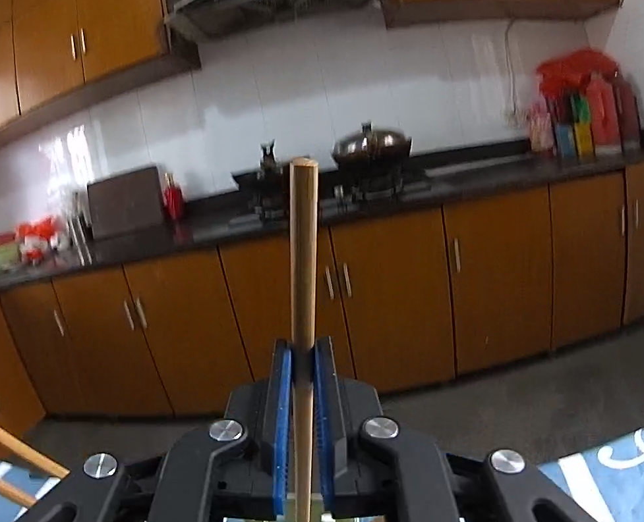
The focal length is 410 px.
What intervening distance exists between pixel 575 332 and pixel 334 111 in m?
1.428

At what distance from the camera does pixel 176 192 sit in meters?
1.803

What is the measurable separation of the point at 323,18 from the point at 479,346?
5.166ft

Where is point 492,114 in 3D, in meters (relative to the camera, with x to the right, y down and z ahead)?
(0.820, -0.691, 1.741)

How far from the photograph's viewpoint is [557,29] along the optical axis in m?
1.598

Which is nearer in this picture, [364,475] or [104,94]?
[364,475]

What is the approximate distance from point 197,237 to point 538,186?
4.017ft

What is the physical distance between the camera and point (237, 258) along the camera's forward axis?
135.9cm

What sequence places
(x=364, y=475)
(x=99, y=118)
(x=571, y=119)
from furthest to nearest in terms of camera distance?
(x=99, y=118) > (x=571, y=119) > (x=364, y=475)

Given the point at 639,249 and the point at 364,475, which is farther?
the point at 639,249

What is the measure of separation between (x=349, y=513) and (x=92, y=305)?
1632 mm

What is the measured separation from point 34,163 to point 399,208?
200.0cm

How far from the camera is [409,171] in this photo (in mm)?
1788

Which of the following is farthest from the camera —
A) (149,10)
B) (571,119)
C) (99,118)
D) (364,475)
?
(99,118)

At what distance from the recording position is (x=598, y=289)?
1363mm

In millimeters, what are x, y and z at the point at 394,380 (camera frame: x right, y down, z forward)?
(278, 454, 1491)

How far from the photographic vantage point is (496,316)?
1.407 meters

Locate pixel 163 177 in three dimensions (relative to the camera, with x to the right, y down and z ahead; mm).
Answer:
(-771, -405, 1849)

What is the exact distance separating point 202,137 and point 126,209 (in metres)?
0.515

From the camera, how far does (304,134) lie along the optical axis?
1794 mm

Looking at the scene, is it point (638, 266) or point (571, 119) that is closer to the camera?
point (638, 266)

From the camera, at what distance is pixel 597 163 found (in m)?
1.279

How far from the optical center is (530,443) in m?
1.092
